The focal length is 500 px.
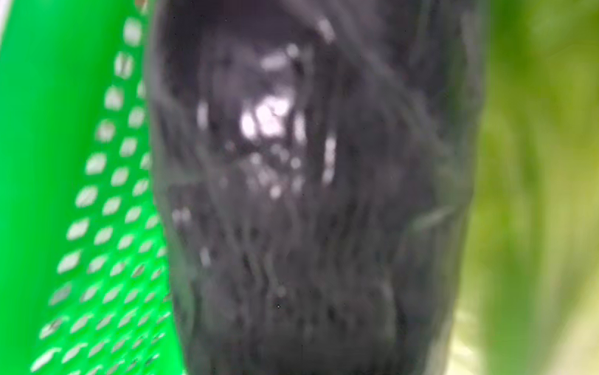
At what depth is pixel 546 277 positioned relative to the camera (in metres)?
0.11

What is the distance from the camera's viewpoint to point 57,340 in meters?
0.12

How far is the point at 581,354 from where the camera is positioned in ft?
0.34

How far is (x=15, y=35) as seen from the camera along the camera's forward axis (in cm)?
9.5

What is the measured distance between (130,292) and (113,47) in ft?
0.23

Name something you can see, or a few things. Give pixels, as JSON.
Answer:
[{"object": "eggplant", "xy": [319, 145]}]

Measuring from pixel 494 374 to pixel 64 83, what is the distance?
0.351ft

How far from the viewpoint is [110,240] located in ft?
0.43

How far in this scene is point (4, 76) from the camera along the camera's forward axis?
9.6cm

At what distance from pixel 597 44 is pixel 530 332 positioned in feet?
0.20

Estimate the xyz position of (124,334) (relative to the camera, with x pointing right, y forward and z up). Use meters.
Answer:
(-0.051, 0.153, -0.039)

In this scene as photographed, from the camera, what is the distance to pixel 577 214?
0.344ft

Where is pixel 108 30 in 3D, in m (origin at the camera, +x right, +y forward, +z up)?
(-0.041, 0.104, 0.031)

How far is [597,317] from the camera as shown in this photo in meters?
0.10
